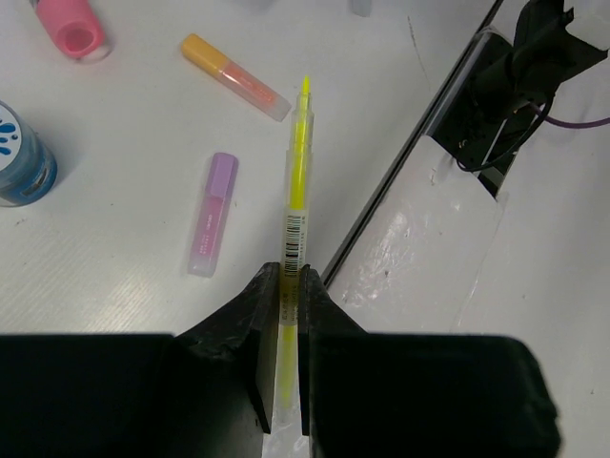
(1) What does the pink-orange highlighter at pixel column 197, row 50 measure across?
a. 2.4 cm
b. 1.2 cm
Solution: a
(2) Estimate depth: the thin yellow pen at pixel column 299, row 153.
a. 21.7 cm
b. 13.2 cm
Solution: b
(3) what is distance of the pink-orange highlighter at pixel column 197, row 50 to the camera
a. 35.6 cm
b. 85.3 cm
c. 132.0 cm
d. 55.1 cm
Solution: a
